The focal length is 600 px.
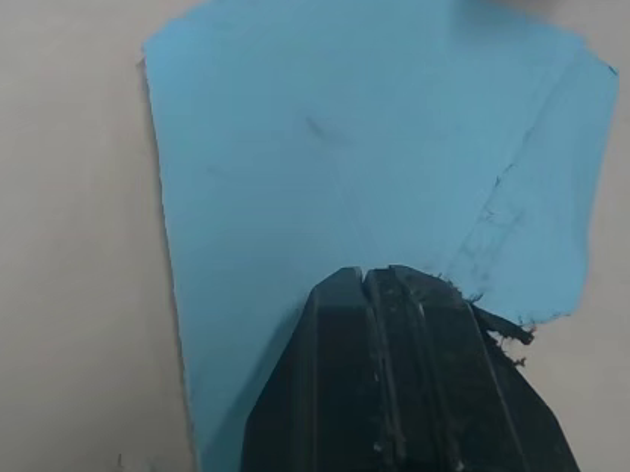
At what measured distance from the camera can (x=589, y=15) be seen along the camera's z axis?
0.484 feet

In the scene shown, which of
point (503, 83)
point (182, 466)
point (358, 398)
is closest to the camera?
point (358, 398)

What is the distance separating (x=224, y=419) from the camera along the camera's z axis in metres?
0.087

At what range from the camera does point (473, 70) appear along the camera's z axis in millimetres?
127

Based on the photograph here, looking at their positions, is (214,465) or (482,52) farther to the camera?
(482,52)

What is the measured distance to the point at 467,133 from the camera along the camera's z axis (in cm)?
11.8

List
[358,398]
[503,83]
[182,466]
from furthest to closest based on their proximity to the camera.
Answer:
[503,83] > [182,466] > [358,398]

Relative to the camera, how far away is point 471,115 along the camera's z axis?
121 mm

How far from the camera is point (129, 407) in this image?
0.089 metres

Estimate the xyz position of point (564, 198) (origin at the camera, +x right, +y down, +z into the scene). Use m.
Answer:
(0.049, -0.007, 0.115)

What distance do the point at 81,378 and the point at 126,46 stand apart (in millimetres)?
61

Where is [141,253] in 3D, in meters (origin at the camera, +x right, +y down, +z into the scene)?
(-0.028, 0.003, 0.098)

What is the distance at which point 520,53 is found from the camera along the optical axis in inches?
5.19

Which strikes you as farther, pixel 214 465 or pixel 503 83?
pixel 503 83

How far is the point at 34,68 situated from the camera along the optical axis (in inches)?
4.25

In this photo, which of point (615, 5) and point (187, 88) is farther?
point (615, 5)

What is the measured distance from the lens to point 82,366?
3.51 inches

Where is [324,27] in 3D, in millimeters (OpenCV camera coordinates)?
(2, -43, 121)

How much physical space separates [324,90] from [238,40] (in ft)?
0.063

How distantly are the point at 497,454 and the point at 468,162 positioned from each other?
70 millimetres

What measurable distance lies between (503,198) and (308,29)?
0.051m

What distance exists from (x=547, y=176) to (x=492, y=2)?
49 millimetres

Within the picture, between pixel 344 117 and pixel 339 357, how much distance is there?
0.198ft
